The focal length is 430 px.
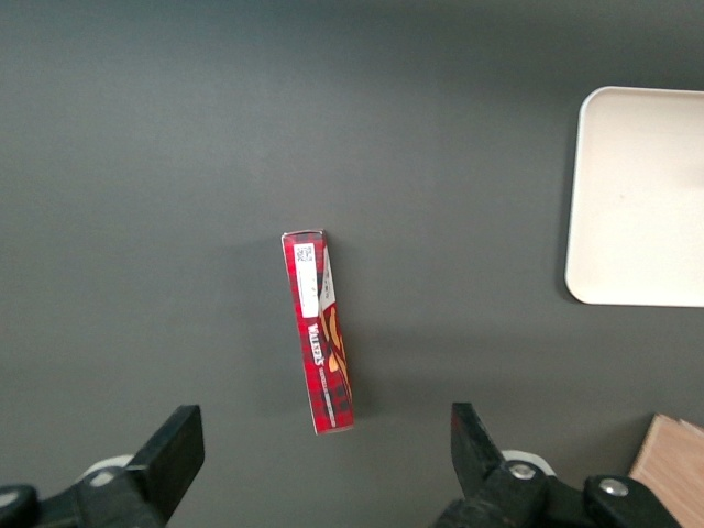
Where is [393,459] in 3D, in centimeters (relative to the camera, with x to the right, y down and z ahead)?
(5.0, 25.1, 56.2)

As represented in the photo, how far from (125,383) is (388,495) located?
0.371 meters

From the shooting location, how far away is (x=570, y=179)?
535 millimetres

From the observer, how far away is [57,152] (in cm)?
50.2

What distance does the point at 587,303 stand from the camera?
553mm

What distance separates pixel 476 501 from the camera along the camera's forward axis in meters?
0.088

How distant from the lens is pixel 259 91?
1.665 feet

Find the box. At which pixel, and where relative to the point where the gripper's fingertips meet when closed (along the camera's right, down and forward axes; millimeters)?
(319, 329), offset (-27, 13, 304)

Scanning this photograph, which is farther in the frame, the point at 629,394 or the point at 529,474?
the point at 629,394

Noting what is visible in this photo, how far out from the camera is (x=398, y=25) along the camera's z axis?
1.667 feet

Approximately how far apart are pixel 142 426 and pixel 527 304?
0.518 m

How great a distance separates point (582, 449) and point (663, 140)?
1.365ft

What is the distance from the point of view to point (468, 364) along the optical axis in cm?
55.4

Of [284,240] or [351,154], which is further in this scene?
[351,154]

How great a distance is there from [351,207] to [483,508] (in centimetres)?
46.2

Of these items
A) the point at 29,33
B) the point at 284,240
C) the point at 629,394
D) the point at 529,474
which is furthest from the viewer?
the point at 629,394

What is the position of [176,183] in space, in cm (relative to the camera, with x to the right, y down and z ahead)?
(-21.6, -10.5, 51.5)

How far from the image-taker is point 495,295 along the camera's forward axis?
1.794 ft
